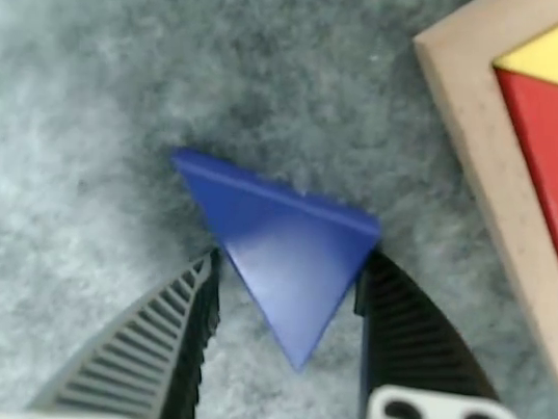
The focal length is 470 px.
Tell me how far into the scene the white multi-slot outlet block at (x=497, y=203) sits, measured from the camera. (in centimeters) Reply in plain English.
This image doesn't seem to have a white multi-slot outlet block in it.
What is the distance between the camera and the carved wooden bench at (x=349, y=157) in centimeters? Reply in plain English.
This photo doesn't show any carved wooden bench.
Estimate the distance from the camera to the point at (x=160, y=361). (in centimeters) Reply in plain English.
Around 8.8 cm.
How far do you reckon the square wooden tray at (x=475, y=129) is from the point at (x=206, y=313) in centimeters? Reply in plain English.
They're about 7.1 cm apart.
How far does the blue triangle at (x=274, y=217) lie from the point of view of this shot in centimeters? Reply in plain English.
That's 11.1 cm.
Is the point at (x=47, y=268) less than 6 cm away from where the picture was taken? Return a boolean.
false
